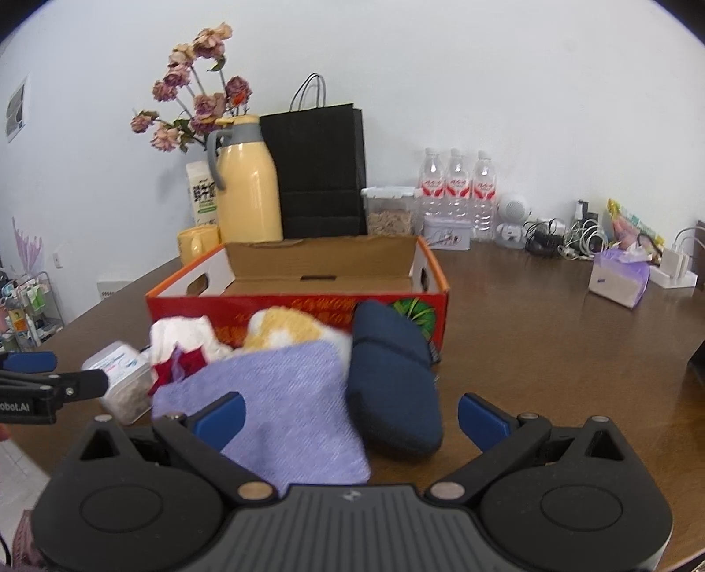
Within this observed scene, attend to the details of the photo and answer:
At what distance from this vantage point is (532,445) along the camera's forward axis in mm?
70

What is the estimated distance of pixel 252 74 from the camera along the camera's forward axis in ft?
2.257

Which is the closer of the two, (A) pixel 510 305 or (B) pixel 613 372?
(B) pixel 613 372

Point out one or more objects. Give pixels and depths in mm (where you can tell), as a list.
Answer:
- red box (300, 304)
- lilac pouch (287, 409): 194 mm

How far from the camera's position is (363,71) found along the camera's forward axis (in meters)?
0.646

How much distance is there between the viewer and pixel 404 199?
2.148 ft

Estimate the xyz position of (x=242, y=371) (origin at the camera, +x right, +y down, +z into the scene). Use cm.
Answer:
(-7.0, 3.4, 19.9)

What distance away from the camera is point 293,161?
27.42 inches

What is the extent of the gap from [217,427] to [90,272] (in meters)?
1.586

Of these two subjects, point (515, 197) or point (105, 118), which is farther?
point (105, 118)

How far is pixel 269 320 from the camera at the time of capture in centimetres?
23.7

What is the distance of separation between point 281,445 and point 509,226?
738 mm

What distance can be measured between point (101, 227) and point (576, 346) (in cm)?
154.0

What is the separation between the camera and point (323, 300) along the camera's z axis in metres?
0.303

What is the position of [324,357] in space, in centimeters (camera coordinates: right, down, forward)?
(-1.9, 2.6, 21.2)

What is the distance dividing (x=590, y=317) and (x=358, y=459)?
0.401 meters

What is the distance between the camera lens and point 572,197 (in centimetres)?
66.8

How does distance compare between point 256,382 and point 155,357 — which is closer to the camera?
point 256,382
